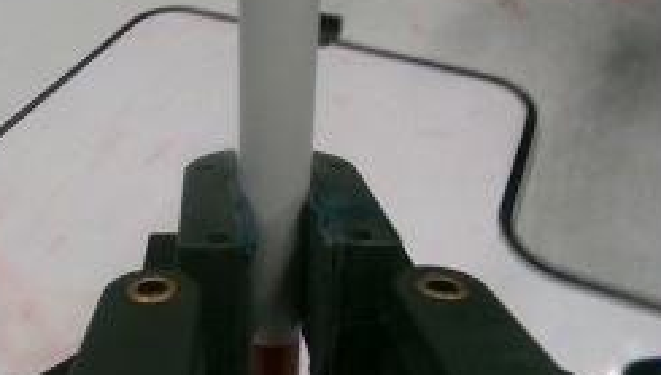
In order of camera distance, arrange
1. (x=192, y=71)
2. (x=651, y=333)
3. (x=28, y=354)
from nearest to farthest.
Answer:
(x=28, y=354)
(x=651, y=333)
(x=192, y=71)

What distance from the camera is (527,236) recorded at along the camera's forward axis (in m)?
0.175

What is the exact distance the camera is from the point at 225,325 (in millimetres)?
79

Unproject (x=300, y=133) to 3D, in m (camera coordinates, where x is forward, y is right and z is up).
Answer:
(0.092, -0.005, 0.008)

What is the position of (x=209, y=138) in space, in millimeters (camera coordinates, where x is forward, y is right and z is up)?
(192, -40, 16)

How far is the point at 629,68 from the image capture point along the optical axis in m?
0.245

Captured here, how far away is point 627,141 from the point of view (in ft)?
0.692

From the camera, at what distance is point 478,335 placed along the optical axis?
2.69 inches

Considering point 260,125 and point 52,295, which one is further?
point 52,295

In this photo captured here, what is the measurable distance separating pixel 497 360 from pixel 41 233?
13.6 cm

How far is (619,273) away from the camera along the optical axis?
0.168 metres

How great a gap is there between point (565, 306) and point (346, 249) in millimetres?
96

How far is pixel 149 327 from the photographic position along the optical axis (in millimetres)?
64

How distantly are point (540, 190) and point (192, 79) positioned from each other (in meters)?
0.124

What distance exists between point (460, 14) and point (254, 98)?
0.200 m

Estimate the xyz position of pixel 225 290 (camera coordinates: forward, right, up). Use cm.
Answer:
(7.8, -1.4, -1.4)

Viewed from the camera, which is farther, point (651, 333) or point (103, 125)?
point (103, 125)

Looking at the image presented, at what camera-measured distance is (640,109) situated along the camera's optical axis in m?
0.225

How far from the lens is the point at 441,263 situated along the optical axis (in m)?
0.162

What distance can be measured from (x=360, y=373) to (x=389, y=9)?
0.705 feet

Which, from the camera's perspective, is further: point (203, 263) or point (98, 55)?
point (98, 55)

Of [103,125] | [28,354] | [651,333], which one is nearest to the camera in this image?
[28,354]

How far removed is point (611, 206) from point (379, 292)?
0.130m
